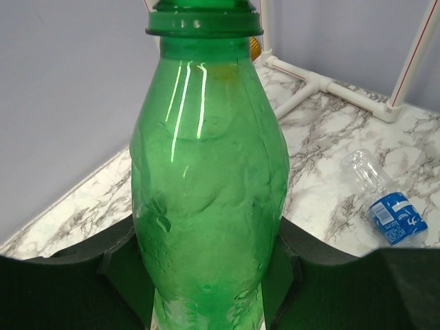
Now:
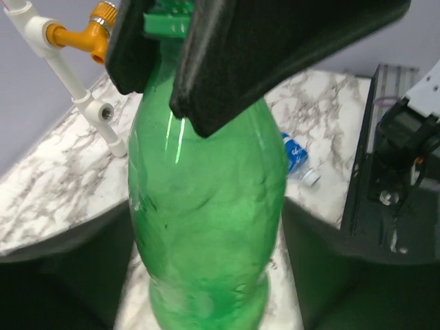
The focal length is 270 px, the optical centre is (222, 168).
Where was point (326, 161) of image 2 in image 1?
out of view
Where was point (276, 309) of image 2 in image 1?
out of view
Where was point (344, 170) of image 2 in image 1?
out of view
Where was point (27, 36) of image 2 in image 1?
hidden
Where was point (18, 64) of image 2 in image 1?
[142, 64]
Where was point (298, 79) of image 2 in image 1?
[426, 126]
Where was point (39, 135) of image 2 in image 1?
hidden
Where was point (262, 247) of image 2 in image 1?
moved
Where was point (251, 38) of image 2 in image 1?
out of view
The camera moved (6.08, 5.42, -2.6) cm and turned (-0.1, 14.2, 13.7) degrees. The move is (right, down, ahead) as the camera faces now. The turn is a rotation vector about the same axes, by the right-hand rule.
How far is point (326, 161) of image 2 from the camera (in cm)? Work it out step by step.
In image 1: out of view, so can't triangulate
Estimated depth ≈ 55.0 cm
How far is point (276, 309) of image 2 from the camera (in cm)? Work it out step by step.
In image 1: out of view, so can't triangulate
Estimated depth ≈ 40.9 cm
